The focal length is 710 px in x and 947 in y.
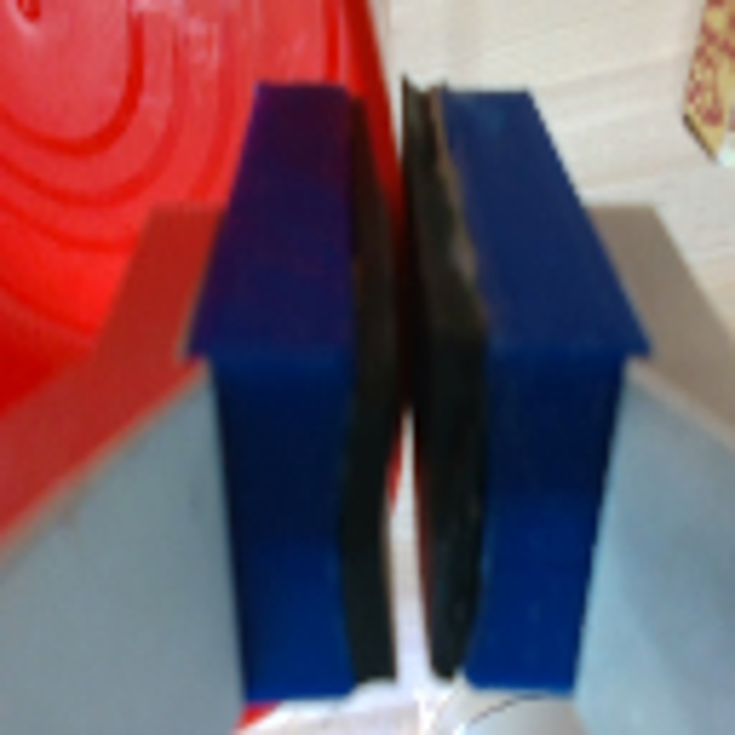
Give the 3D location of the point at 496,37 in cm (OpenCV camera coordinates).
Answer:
(5.2, -10.0, 29.1)

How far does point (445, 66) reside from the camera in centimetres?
29.5

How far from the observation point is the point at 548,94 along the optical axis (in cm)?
30.0

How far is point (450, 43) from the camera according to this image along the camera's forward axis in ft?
0.957

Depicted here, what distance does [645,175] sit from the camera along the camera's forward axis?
313 mm

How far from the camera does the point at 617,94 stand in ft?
0.978

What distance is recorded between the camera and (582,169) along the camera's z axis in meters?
0.310

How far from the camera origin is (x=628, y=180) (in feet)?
1.030

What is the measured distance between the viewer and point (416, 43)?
291 mm

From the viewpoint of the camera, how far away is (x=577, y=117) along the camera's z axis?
0.994 feet

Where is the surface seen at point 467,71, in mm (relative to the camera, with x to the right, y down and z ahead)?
(41, -92, 297)
